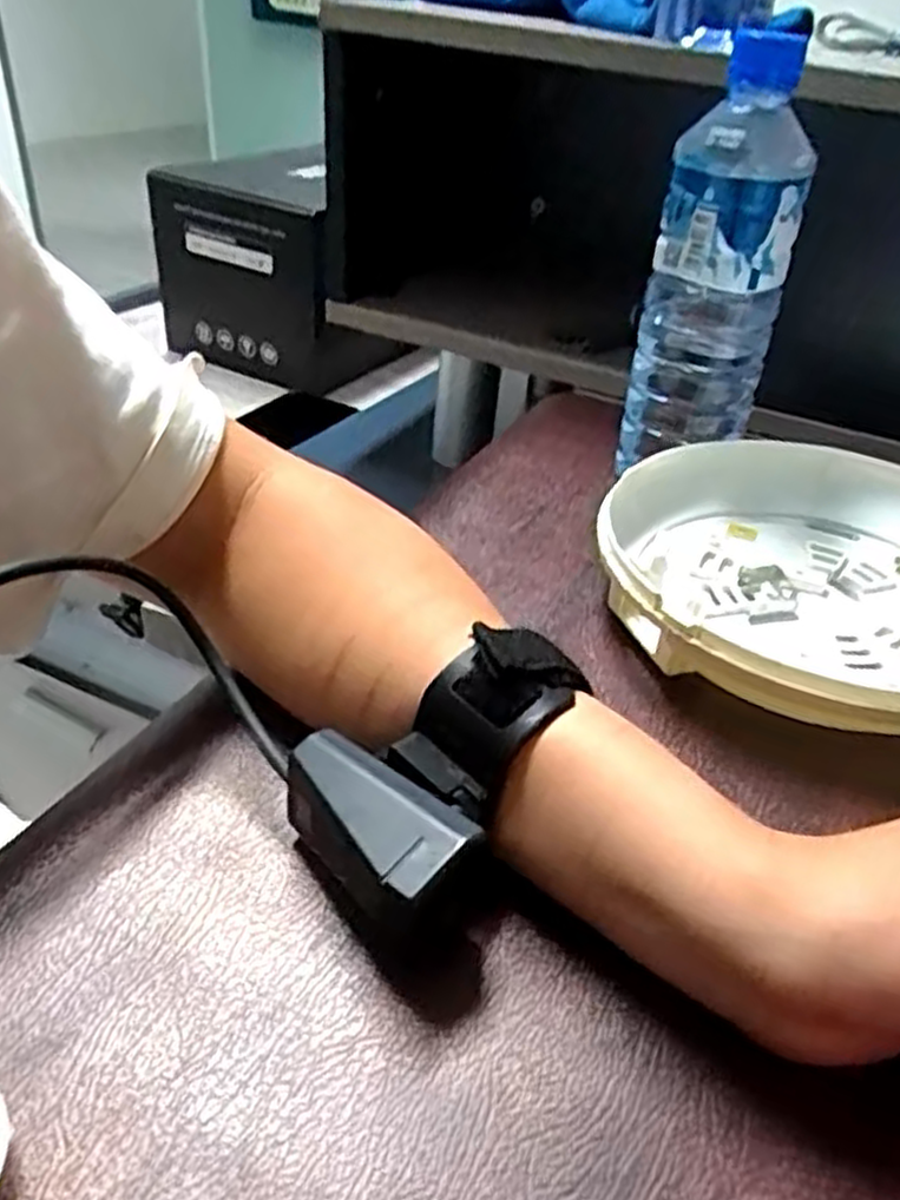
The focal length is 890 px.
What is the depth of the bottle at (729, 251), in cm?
44.3
